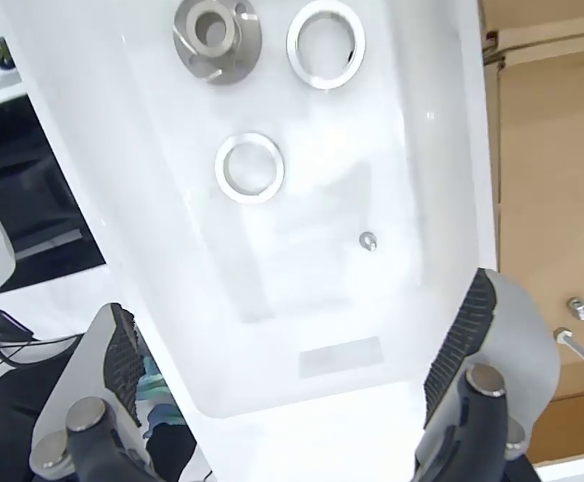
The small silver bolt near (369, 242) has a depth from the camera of 27.8 centimeters.
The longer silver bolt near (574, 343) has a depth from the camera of 28.5 centimeters.
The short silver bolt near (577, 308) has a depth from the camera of 28.2 centimeters.
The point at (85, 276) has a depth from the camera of 65.8 centimeters.
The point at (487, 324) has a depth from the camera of 8.8 centimeters.
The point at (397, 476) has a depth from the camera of 36.0 centimeters.
